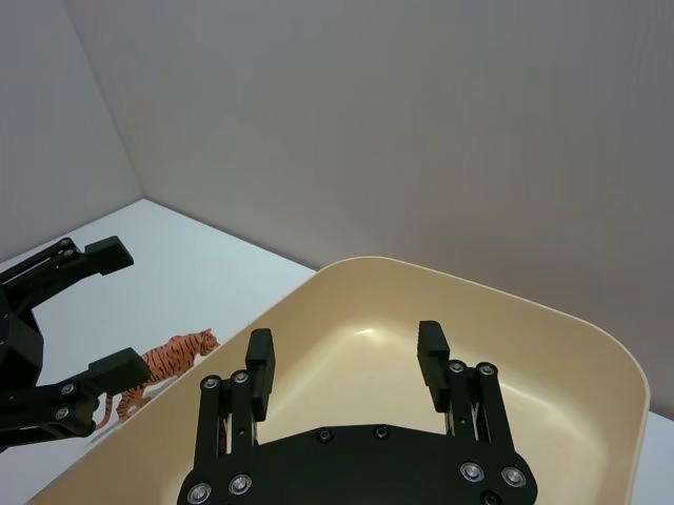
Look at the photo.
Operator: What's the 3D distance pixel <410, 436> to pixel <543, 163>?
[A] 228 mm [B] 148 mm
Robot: [A]
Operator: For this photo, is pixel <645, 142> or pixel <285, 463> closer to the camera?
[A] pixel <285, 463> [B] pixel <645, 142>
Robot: [A]
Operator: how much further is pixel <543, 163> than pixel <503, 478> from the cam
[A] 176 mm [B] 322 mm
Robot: [A]
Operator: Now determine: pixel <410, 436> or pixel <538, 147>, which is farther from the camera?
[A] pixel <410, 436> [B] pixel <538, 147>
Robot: [B]
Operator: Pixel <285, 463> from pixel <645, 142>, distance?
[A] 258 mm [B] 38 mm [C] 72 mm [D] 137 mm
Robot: [A]
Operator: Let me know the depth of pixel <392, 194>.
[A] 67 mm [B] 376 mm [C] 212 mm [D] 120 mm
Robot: [B]
